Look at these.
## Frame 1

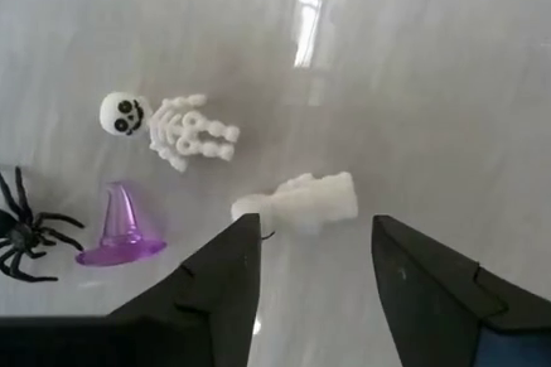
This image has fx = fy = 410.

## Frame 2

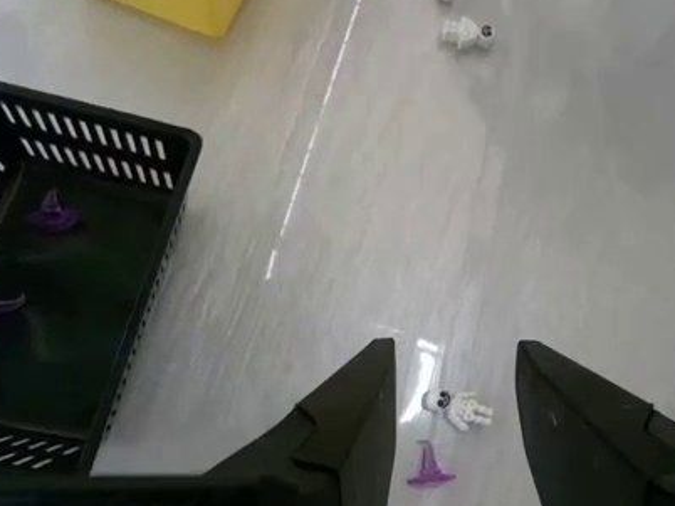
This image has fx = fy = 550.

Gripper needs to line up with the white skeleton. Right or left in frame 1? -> left
